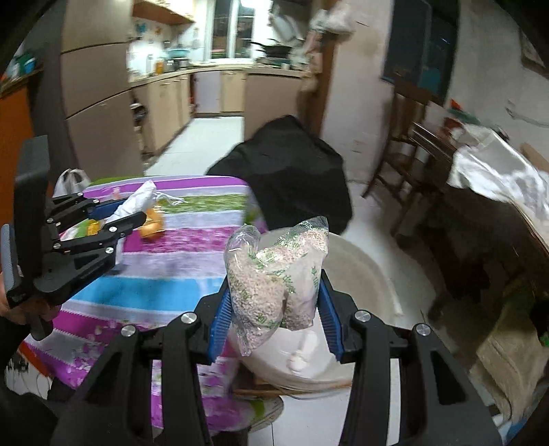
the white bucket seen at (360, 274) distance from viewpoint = 0.327 m
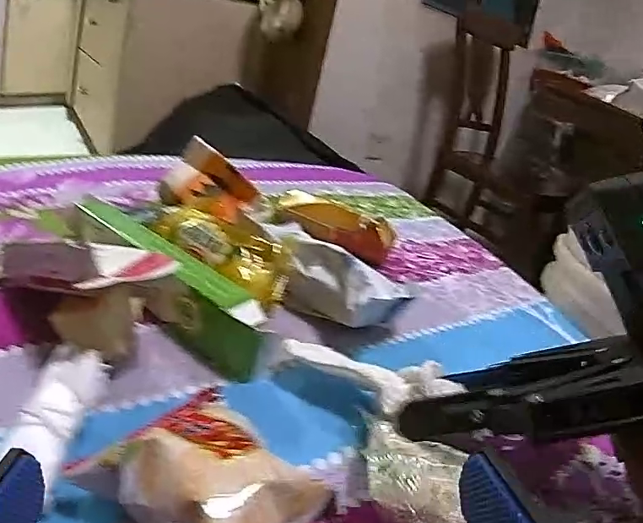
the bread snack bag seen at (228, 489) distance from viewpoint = 0.147 m
